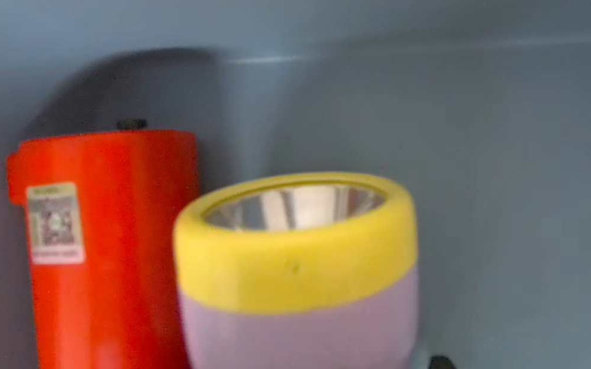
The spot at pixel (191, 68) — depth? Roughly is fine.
about 10 centimeters

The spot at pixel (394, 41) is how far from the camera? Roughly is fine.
about 9 centimeters

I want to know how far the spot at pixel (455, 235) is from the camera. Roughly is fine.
about 10 centimeters

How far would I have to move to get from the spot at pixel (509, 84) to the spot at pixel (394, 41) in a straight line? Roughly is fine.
about 3 centimeters

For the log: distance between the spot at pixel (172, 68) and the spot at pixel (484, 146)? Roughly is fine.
about 8 centimeters

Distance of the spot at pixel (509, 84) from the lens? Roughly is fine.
about 9 centimeters

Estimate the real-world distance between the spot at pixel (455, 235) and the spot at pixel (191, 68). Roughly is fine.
about 8 centimeters

